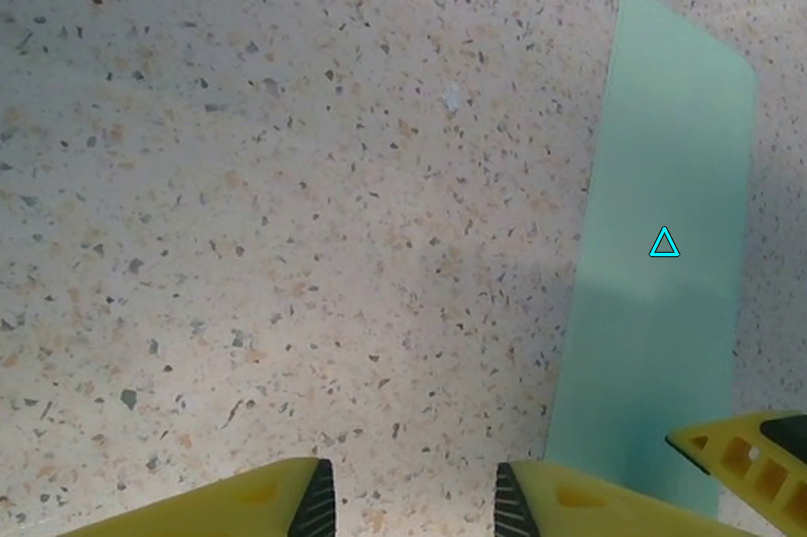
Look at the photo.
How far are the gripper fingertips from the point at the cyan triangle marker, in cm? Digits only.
20.1
